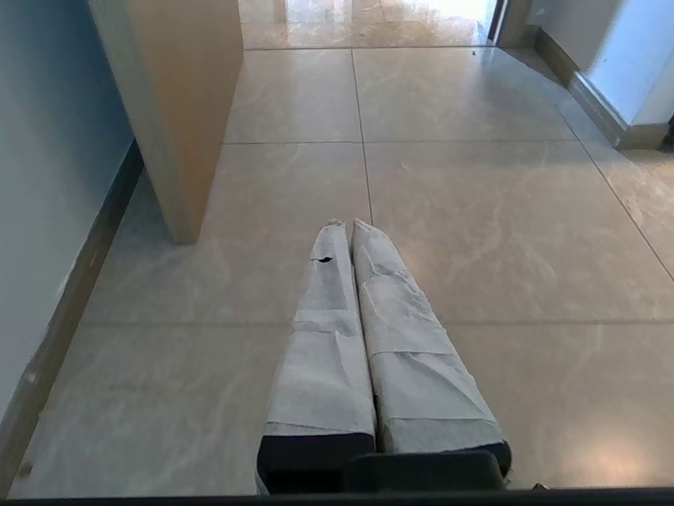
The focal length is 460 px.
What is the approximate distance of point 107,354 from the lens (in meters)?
0.81

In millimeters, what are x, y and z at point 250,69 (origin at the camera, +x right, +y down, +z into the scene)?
(-308, -643, 1595)

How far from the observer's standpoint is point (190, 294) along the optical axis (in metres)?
0.92

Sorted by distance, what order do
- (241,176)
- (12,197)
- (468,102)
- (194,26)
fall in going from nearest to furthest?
(12,197) → (194,26) → (241,176) → (468,102)

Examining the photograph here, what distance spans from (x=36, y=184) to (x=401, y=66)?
1.26 m

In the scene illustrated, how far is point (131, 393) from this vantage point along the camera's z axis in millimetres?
765

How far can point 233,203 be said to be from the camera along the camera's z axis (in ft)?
3.64

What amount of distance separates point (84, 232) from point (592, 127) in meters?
1.39

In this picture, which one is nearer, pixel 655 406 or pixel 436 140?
pixel 655 406

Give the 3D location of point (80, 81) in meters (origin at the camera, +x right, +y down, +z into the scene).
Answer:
(-0.525, -0.350, 0.901)

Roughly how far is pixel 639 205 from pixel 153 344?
1.15 m

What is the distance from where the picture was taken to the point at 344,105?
1439 mm

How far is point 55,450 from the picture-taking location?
0.69m

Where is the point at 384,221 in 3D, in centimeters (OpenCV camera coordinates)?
(10.7, -7.2, 107.1)

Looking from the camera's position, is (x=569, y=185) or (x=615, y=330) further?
(x=569, y=185)

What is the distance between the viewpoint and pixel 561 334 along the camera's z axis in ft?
2.90

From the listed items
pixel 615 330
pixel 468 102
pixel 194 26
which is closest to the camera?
pixel 615 330

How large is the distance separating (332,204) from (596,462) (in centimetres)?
72.1

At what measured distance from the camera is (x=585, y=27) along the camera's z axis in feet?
4.75

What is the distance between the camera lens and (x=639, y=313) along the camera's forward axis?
0.92 m

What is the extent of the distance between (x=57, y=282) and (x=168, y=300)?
203mm

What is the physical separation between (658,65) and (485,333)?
842 mm
